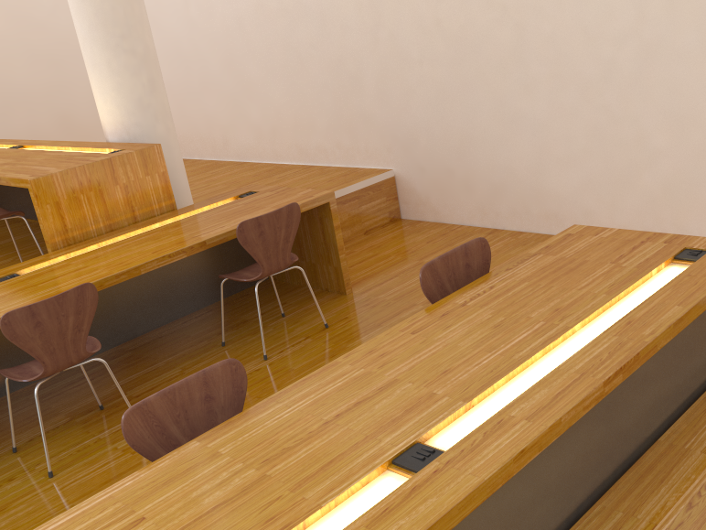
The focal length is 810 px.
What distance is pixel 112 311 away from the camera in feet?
14.7

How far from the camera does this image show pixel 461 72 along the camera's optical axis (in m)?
5.17

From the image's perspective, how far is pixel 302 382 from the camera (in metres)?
2.30

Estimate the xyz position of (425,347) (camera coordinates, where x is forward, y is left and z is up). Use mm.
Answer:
(2373, -214, -242)

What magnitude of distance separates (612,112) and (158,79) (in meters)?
2.72

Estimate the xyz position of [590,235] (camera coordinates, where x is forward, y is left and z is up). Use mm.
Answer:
(3063, -909, 112)

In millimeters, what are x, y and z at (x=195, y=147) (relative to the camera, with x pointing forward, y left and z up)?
(7719, 1473, 1095)

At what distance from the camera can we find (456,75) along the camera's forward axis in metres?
5.20

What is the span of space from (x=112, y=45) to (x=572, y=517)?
3.96 meters

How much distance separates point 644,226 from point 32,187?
3.31 meters

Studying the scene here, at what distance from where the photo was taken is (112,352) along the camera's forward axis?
4439mm

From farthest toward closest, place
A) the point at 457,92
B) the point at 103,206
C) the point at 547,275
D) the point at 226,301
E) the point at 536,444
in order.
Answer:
the point at 457,92 > the point at 226,301 > the point at 103,206 > the point at 547,275 > the point at 536,444

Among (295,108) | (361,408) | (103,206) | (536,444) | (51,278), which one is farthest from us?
(295,108)

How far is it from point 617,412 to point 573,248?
0.98 meters

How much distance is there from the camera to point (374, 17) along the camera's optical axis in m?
5.55

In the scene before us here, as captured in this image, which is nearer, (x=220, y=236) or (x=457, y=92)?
(x=220, y=236)

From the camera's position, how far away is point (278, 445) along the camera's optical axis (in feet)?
6.52

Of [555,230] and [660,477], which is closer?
[660,477]

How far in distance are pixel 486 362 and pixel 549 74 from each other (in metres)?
2.95

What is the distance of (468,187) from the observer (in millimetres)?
5442

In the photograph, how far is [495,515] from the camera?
1760mm

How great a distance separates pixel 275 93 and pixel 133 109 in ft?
5.93

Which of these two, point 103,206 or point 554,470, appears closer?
point 554,470
